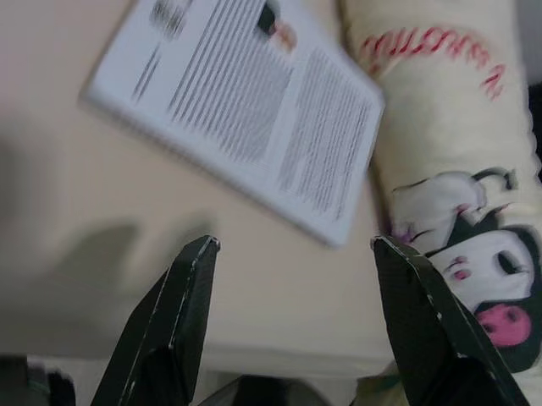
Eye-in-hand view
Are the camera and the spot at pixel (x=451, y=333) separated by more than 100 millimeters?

Nope.

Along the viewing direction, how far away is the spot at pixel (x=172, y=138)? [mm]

Roughly 168 millimeters.

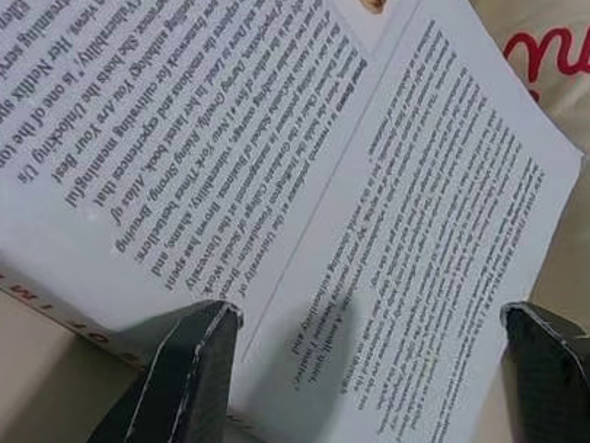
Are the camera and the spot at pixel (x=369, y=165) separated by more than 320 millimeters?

Nope.

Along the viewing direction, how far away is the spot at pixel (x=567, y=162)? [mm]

Roughly 224 millimeters.

